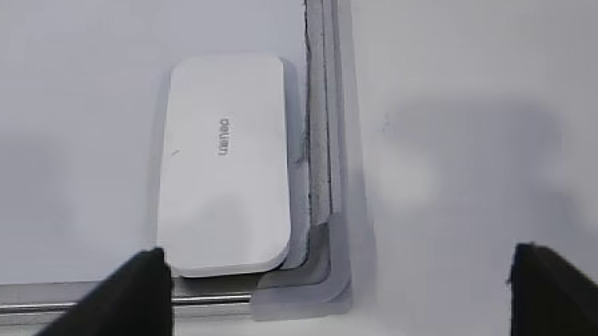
(1) what's the side-to-side gap from the fingers to the eraser
A) 0.053m to the right B) 0.053m to the left
Solution: B)
(2) Forward gap along the tool axis between gripper tips and the eraser?
A) 0.422m B) 0.905m C) 0.196m D) 0.092m
Solution: C)
